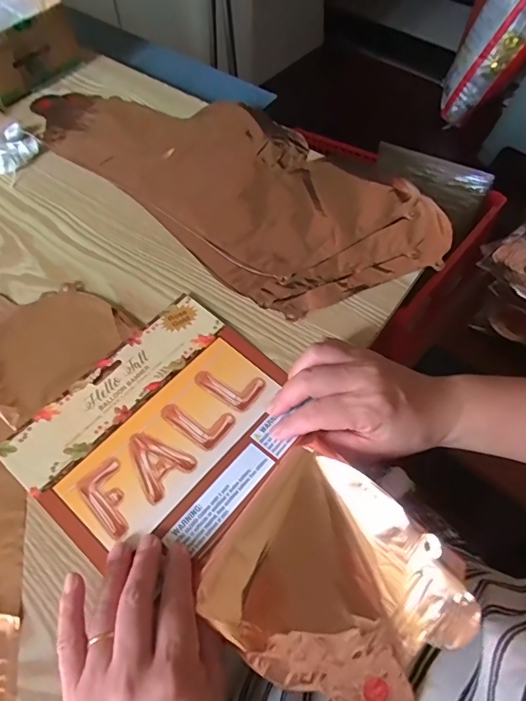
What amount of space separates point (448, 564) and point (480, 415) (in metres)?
0.11

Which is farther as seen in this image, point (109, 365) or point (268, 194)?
point (268, 194)

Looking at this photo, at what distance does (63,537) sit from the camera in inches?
12.34

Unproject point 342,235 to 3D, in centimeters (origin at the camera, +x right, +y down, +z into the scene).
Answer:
(7.6, -11.0, 44.7)

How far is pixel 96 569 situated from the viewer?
30.4 centimetres

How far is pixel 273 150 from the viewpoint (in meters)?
0.53

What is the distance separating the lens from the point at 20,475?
1.088 feet

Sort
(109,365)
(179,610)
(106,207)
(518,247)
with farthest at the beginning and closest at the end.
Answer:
1. (518,247)
2. (106,207)
3. (109,365)
4. (179,610)

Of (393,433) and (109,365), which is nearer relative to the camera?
(393,433)

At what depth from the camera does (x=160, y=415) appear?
35.5cm

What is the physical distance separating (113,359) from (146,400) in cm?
4.6

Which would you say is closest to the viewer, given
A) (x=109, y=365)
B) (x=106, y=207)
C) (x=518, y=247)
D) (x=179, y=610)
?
(x=179, y=610)

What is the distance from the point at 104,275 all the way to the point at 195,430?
181mm

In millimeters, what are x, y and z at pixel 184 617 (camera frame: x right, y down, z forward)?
(-44, 149, 258)

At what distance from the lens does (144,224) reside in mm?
465

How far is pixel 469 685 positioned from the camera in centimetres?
26.7

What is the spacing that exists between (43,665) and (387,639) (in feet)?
0.68

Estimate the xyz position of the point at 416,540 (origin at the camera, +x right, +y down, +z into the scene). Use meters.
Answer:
(0.094, 0.117, 0.286)

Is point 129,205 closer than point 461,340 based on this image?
Yes

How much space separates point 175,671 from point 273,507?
0.347ft

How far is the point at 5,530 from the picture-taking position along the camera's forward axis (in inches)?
12.44

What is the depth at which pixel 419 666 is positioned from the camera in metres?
0.28

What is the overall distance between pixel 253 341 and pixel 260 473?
0.369ft
